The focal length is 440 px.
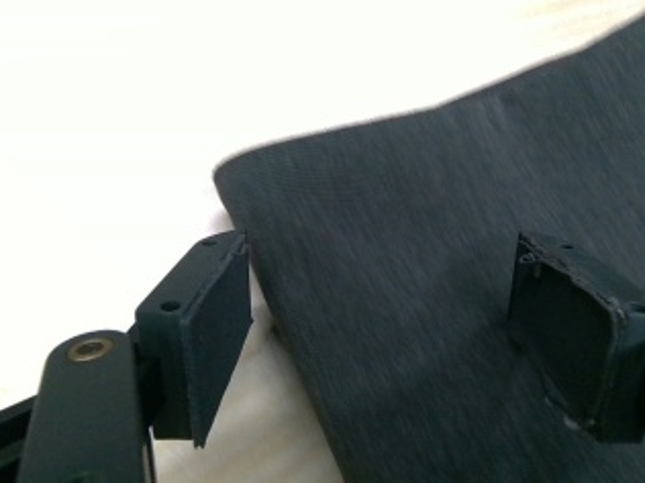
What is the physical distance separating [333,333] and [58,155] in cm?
9.7

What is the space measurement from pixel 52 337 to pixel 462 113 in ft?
0.45

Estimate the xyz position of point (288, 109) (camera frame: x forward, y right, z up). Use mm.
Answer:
(146, -11, 44)

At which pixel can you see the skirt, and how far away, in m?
(484,180), 0.132 m

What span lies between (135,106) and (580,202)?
5.54 inches

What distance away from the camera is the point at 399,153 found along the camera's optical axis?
130 mm

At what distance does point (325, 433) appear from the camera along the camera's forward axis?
0.315 feet

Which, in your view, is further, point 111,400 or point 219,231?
point 219,231

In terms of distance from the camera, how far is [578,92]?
15.5cm

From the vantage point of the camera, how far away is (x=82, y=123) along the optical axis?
13.6 cm

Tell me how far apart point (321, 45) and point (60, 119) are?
3.48 inches

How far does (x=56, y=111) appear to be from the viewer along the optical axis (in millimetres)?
137

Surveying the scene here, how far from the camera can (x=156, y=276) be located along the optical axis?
0.12 metres

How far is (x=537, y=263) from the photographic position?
85 millimetres

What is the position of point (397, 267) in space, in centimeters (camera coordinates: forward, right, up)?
(10.7, 1.8, -0.6)

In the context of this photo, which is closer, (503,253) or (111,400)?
(111,400)

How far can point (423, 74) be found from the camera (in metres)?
0.16

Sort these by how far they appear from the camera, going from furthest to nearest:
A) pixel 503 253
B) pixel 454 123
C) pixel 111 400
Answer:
1. pixel 454 123
2. pixel 503 253
3. pixel 111 400
